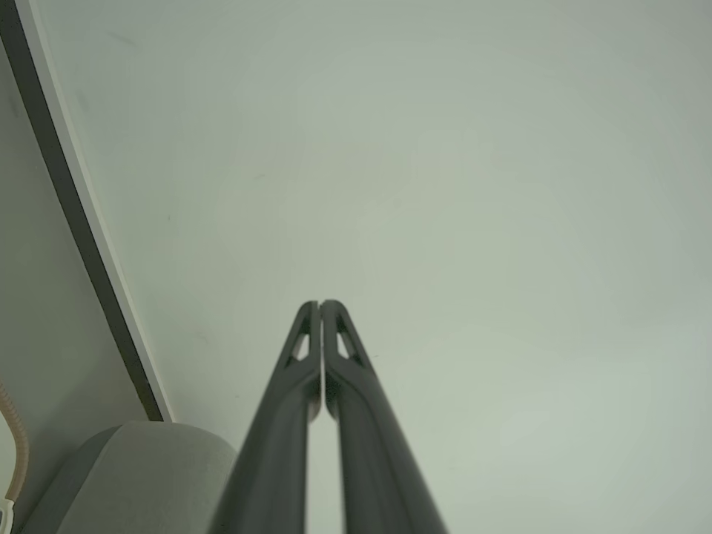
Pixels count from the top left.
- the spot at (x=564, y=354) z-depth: 84.5 cm
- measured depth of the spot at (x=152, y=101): 54.9 cm
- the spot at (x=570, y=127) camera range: 61.2 cm
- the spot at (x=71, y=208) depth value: 61.6 cm
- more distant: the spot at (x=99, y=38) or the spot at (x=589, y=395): the spot at (x=589, y=395)
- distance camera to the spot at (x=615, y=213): 68.7 cm
